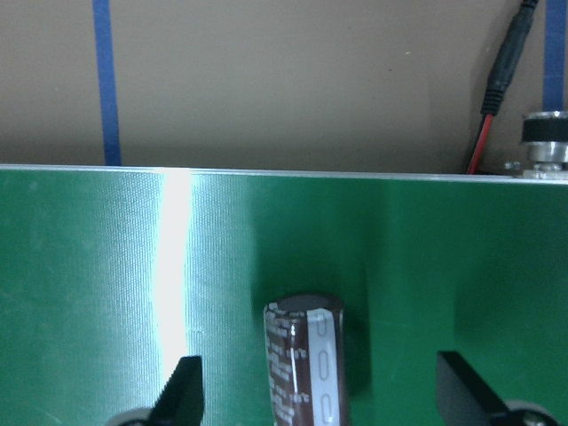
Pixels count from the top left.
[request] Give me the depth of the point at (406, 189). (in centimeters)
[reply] 15.6 centimeters
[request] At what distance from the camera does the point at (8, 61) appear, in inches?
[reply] 9.4 inches
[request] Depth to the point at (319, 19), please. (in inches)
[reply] 8.5 inches
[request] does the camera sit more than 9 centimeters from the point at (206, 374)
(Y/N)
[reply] Y
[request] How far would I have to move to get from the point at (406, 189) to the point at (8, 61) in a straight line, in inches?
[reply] 9.3 inches
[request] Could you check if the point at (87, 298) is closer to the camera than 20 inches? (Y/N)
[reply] Y
